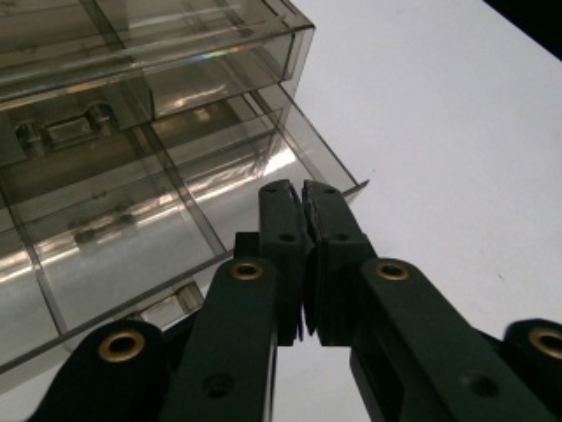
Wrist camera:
Prompt: what is distance of the spot at (116, 252) to the camera
Measure in centimeters.
Response: 20.9

Prompt: Compute the depth of the spot at (160, 196) in camera coordinates. Measure in centimeters.
Response: 22.5

Prompt: How far into the scene is the spot at (13, 378), counting from the camera? Measure in centimeters.
Response: 13.4

Prompt: When you look at this photo, can you tell me which of the two, the spot at (394, 185) or the spot at (285, 247), is positioned farther away from the camera that took it?
Response: spot at (394, 185)

Prompt: Give the depth of the spot at (503, 257) relative to the camera. Measure in centimeters.
Response: 26.3

